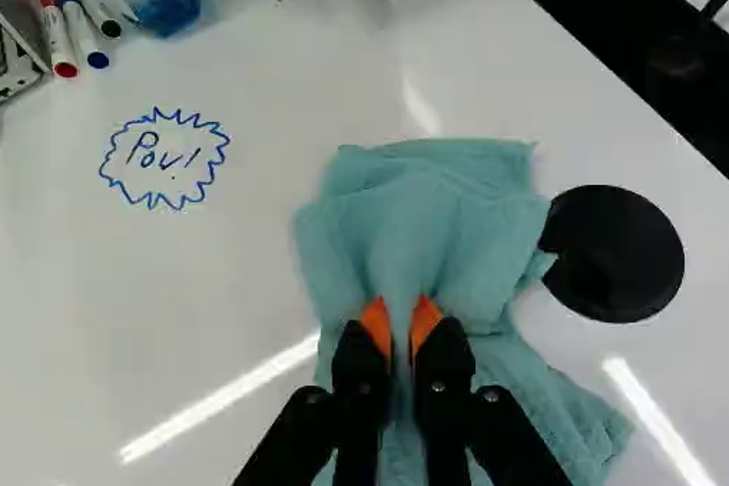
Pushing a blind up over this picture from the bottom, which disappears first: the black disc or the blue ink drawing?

the black disc

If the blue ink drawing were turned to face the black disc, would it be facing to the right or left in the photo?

right

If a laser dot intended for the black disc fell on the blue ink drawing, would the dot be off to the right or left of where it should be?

left

